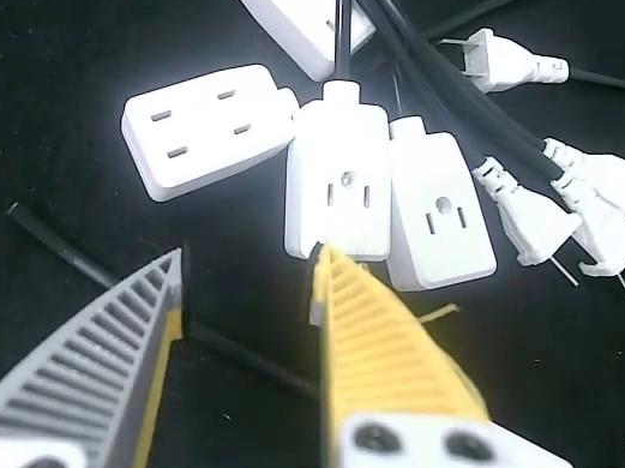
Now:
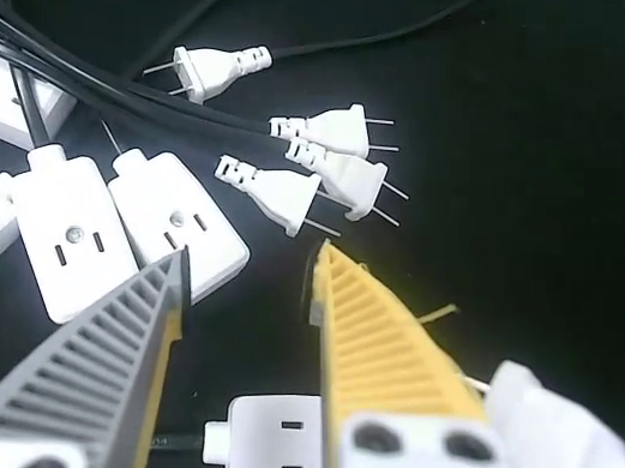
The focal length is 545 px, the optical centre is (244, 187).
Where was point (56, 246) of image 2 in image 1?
[329, 184]
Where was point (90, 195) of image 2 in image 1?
[373, 147]
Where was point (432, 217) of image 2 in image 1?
out of view
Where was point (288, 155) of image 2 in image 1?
[555, 183]
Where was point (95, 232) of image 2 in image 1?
[367, 185]
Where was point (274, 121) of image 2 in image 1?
[550, 142]
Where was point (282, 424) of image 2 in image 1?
hidden
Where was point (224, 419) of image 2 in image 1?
hidden
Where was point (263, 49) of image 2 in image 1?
[563, 63]
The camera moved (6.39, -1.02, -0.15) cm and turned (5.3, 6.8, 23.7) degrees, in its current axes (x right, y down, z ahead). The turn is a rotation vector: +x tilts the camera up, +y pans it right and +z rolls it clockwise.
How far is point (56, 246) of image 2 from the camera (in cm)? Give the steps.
Match in image 1: (329, 184)
Lens distortion: small
Corrected for the turn = (329, 184) rotated by (-5.3, -6.8, -23.7) degrees = (267, 212)
Parallax in x = 267 − 56 = 211 px
Pixels from centre = 267 − 244 = 23 px
Depth = (focal length × move right − pixels from centre × move ahead) / parallax = (545 × 6.39 − 23 × (-0.15)) / 211 = (3482.55 − (-3.45)) / 211 = 3486 / 211 = 16.5 cm
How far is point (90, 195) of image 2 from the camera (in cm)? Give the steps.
Match in image 1: (373, 147)
Lens distortion: small
Corrected for the turn = (373, 147) rotated by (-5.3, -6.8, -23.7) degrees = (291, 162)
Parallax in x = 291 − 90 = 201 px
Pixels from centre = 291 − 244 = 47 px
Depth = (focal length × move right − pixels from centre × move ahead) / parallax = (545 × 6.39 − 47 × (-0.15)) / 201 = (3482.55 − (-7.05)) / 201 = 3489.6 / 201 = 17.4 cm
